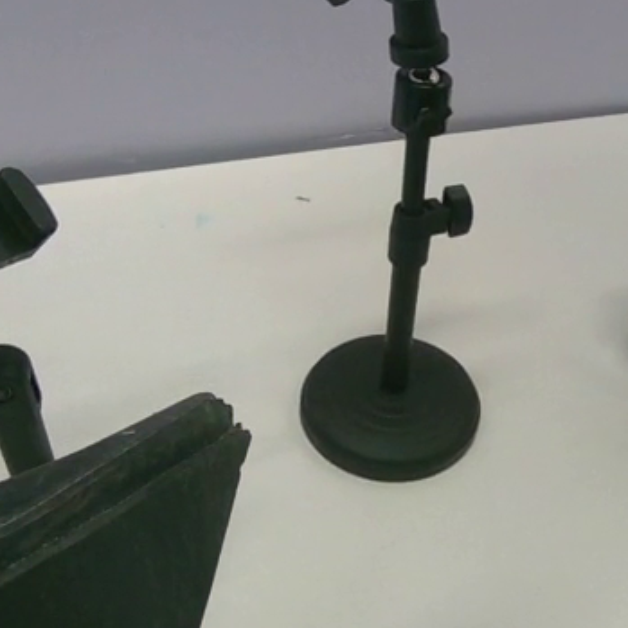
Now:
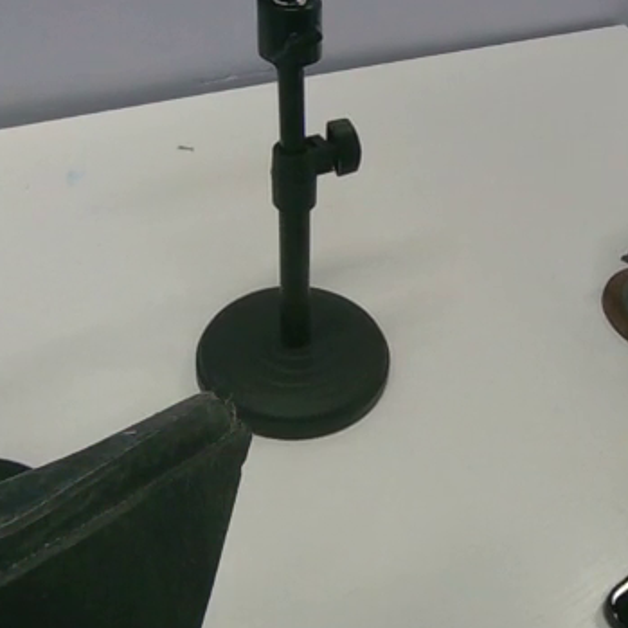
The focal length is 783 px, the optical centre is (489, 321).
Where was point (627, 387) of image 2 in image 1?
out of view
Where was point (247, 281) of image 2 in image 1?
[352, 328]
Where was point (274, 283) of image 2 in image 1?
[378, 331]
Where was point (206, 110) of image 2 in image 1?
[323, 165]
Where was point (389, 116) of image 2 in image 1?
[495, 182]
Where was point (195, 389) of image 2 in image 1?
[298, 425]
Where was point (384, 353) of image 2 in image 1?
[475, 405]
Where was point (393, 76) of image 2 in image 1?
[497, 141]
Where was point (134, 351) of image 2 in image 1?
[245, 385]
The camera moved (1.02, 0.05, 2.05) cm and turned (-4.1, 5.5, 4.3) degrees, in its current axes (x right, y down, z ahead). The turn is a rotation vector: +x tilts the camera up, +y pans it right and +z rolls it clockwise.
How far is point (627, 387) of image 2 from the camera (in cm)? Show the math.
Match in image 1: out of view, so can't triangulate
Estimated depth ≈ 51.5 cm
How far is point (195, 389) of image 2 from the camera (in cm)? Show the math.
Match in image 1: (298, 425)
Lens distortion: small
Without the rotation = (298, 425) rotated by (4.1, -5.5, -4.3) degrees = (225, 388)
Disparity in x = 225 - 195 = 30 px
Pixels from centre = 225 - 489 = -264 px
Depth = (focal length * move right - pixels from centre * move ahead) / disparity = (783 * 1.02 - (-264) * 2.05) / 30 = (798.66 - (-541.2)) / 30 = 1339.86 / 30 = 44.7 cm
